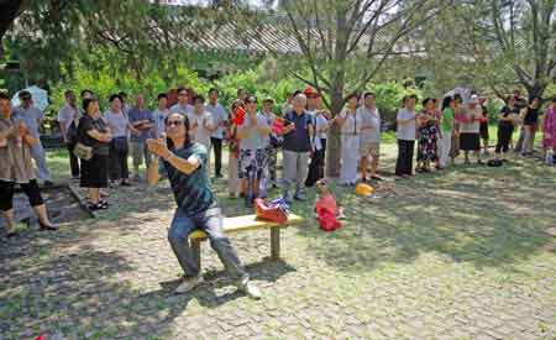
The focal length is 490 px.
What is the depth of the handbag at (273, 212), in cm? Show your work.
Edge pixels: (255, 211), (288, 211)
True size ≈ 35.6 cm
Size in pixels = 288 − 255 = 33 px
Depth = focal length × true size ÷ size in pixels = 490 × 35.6 ÷ 33 = 528.6 cm
